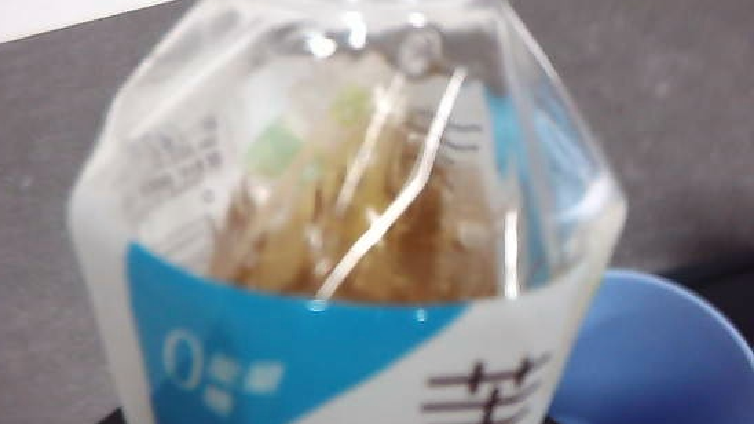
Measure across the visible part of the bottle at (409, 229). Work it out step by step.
Physical size ≈ 32.6 cm
Opposite edges: (72, 229), (619, 229)
Apparent size = 619 - 72 = 547 px
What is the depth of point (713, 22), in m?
0.509
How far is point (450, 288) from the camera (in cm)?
28.3
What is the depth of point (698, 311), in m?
0.236
